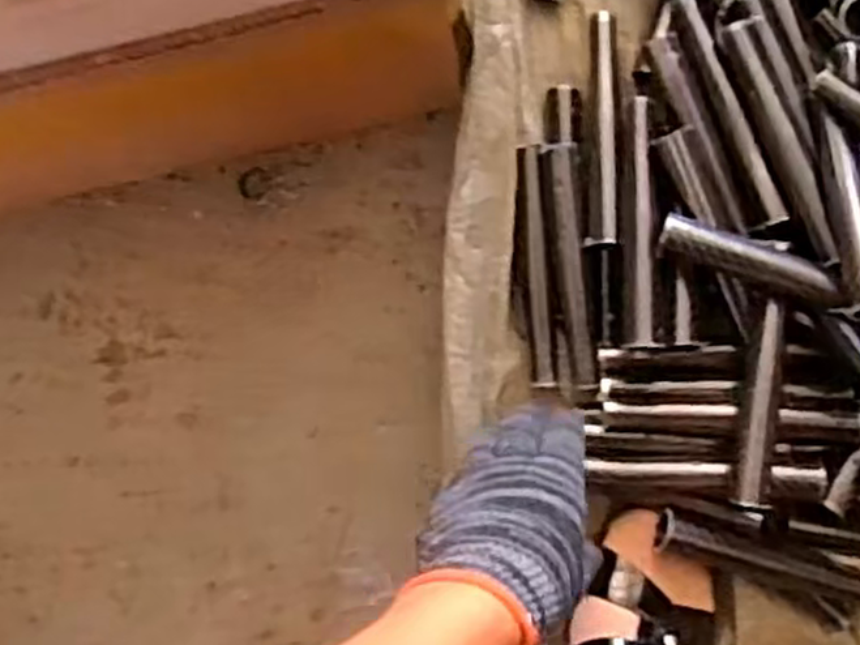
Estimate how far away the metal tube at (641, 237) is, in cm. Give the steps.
Opposite edges: (639, 92), (638, 349)
Real size ≈ 15.3 cm
Apparent size = √((639 − 638)² + (349 − 92)²) = 257 px
Focal length ≈ 1000 px
Distance = focal length × real size ÷ apparent size = 1000 × 15.3 ÷ 257 = 59.5 cm
